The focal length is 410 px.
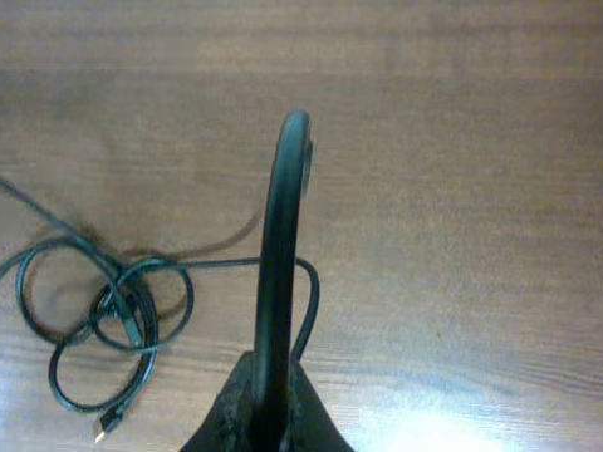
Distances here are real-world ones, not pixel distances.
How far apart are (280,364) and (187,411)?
311mm

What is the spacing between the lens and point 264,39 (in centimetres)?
37.8

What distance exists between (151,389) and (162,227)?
141 millimetres

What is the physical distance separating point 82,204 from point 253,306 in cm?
18.2

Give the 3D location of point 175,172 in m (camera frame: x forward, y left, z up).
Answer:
(0.363, 0.115, 0.048)

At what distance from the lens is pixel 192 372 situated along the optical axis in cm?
34.5

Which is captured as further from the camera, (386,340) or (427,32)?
(427,32)

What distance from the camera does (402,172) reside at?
36.7cm

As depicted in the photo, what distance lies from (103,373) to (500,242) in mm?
363

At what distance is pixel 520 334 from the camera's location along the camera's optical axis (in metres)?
0.355

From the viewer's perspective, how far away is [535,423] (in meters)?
0.347

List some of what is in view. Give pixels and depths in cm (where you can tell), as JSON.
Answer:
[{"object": "knot", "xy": [121, 308], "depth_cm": 34.0}, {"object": "black cable", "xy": [309, 306]}]

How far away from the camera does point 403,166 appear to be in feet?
1.207

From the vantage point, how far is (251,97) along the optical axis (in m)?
0.372

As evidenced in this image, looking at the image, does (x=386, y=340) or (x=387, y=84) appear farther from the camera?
(x=387, y=84)

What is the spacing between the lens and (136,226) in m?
0.357

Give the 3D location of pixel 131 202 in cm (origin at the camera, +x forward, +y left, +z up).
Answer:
(35.9, 15.4, 2.1)
